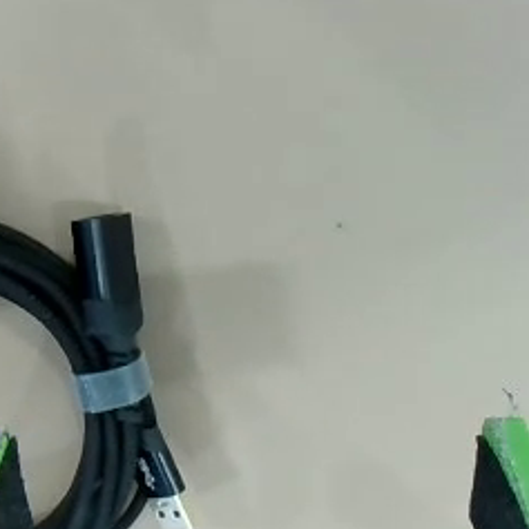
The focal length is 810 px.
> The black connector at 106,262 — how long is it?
I make the black connector at 106,262 about 0.04 meters.
